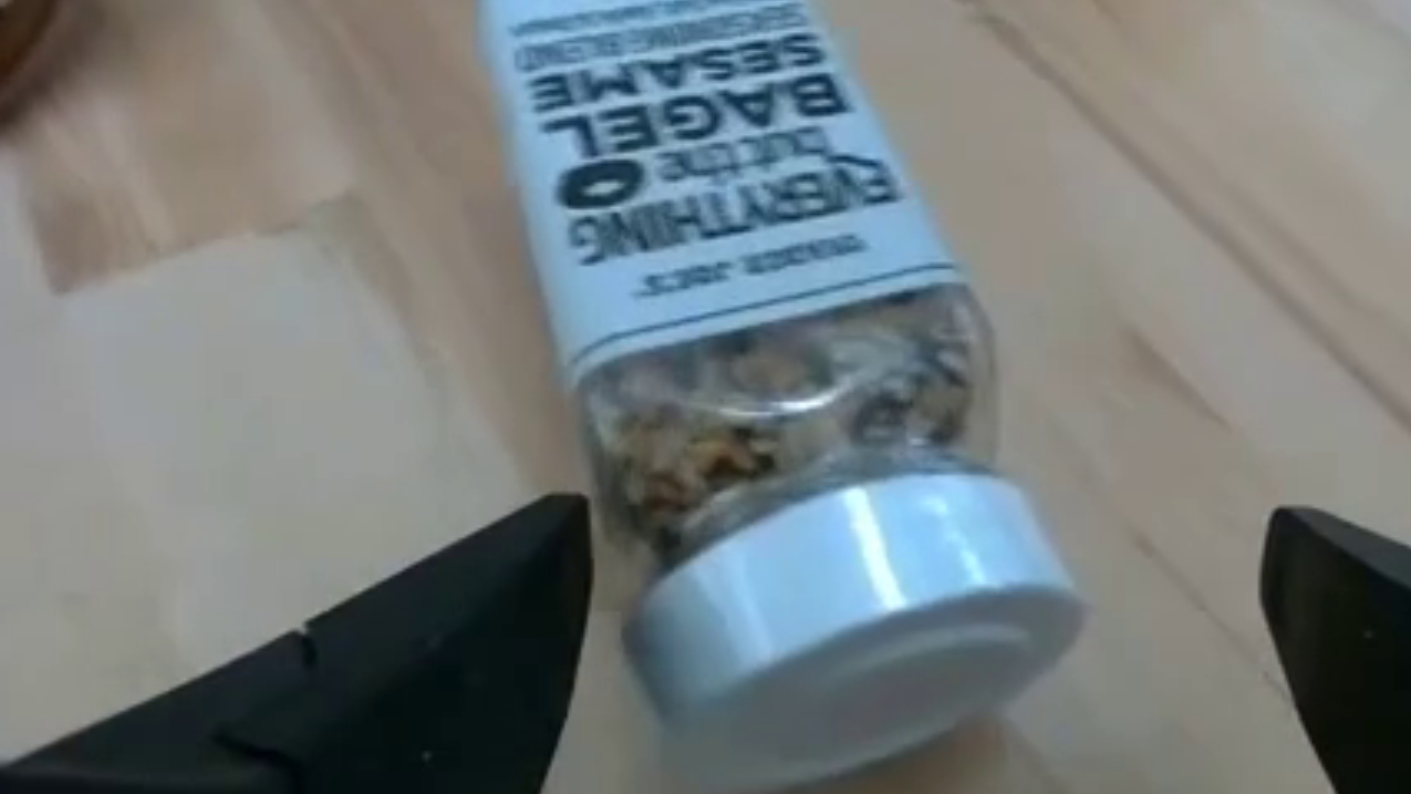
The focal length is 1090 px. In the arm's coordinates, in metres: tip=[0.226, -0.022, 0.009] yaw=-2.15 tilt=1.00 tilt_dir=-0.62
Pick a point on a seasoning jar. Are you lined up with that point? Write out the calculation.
Seasoning jar: pixel (735, 393)
Spot straight below the gripper: (938, 549)
Gap right in the image ≈ -0.021 m
Gap up in the image ≈ 0.008 m
Image right, in the arm's axes = (cos(yaw), sin(yaw)) = (cos(-2.15), sin(-2.15)) = (-0.547, -0.837)
Image up, in the arm's axes = (-sin(yaw), cos(yaw)) = (0.837, -0.547)
Move = gap right × image right + gap up × image up = -0.021 × (-0.547, -0.837) + 0.008 × (0.837, -0.547) = (0.018, 0.013) m
Goal = tip + move = (0.226, -0.022) + (0.018, 0.013) = (0.244, -0.009) m
Distance to move = √(0.018² + 0.013²) = 0.022 m
Lined up (within 0.02 m)? 0.022 ≥ 0.02, so no
